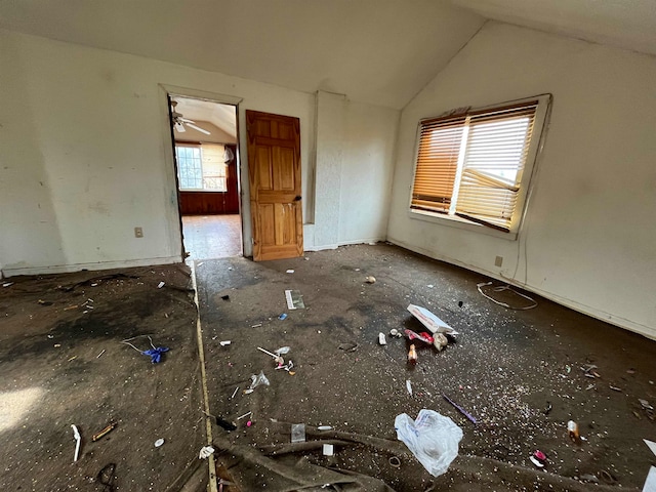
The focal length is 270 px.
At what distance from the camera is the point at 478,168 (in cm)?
361

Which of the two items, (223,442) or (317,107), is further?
(317,107)

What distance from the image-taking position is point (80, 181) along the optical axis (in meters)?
2.99

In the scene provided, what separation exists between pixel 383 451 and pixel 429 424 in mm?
308

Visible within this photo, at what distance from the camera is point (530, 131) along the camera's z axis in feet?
9.92

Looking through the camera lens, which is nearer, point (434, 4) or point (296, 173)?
point (434, 4)

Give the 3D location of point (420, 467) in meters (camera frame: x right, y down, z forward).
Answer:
(0.42, 1.00, 1.20)

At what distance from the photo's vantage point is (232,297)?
9.02 feet

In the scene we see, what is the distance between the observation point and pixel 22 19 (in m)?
2.43

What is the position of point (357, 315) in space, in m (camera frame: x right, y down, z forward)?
(0.28, 0.65, 2.50)

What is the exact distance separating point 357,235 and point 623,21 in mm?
3708

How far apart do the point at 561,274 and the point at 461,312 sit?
1242mm

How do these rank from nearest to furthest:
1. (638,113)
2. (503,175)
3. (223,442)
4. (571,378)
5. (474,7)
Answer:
(223,442)
(571,378)
(638,113)
(474,7)
(503,175)

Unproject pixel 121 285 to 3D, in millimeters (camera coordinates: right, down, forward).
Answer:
(-2249, 430, 2891)

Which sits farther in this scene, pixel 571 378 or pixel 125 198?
pixel 125 198

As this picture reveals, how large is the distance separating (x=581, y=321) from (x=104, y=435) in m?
3.77

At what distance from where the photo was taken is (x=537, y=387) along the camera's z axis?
172 cm

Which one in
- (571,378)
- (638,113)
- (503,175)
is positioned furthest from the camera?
(503,175)

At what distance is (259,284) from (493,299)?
2.63 meters

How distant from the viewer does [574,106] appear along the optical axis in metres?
2.65

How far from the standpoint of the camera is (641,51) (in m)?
2.21

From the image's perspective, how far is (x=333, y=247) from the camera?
15.1ft

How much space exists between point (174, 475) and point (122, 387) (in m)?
0.75
